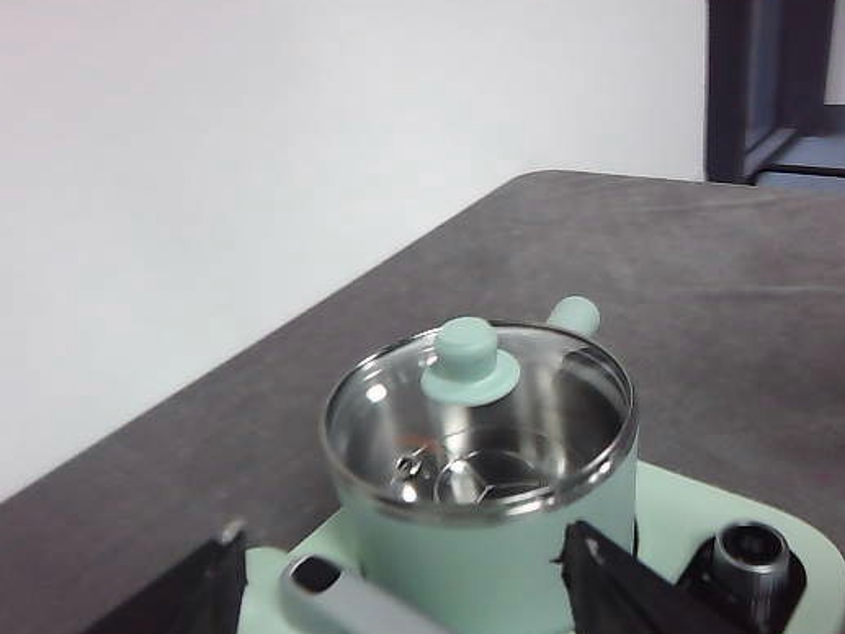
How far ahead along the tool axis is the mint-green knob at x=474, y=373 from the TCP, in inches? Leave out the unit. 9.2
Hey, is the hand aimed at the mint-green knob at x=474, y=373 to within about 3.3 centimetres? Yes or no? No
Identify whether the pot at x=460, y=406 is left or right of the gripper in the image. right
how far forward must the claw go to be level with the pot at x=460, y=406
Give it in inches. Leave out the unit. 9.5
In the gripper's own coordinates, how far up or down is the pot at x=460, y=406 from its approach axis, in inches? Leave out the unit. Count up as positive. -3.1
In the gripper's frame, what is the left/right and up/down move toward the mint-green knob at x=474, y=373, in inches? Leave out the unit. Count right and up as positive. 1.3, -2.2
